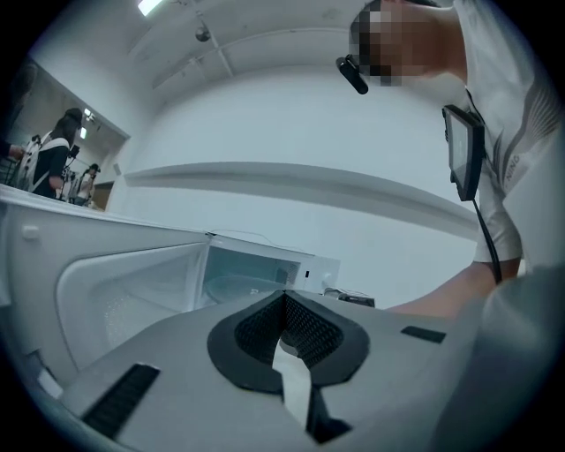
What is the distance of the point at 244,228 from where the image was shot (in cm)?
85.5

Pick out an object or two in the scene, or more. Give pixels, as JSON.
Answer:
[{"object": "ceiling light", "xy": [152, 6]}]

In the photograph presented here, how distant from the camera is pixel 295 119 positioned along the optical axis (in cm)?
77.5

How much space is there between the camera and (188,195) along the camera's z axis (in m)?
1.004

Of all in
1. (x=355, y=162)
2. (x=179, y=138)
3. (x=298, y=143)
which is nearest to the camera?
(x=355, y=162)

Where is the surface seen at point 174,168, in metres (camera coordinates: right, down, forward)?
(-0.997, -0.531, 0.955)

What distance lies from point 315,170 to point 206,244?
2.195 ft

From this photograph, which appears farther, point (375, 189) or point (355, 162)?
point (375, 189)

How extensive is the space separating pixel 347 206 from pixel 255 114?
3.205 feet

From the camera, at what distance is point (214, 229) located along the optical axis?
89.2 centimetres

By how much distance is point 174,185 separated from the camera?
1.070m

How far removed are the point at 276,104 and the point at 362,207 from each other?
1022 mm

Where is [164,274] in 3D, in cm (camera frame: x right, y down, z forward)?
(-16.5, 6.8, 14.2)

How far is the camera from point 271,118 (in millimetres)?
811

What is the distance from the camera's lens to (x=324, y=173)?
0.726 meters

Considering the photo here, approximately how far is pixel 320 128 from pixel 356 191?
469mm

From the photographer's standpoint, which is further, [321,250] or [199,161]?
[199,161]

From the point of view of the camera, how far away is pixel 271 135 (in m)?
0.773
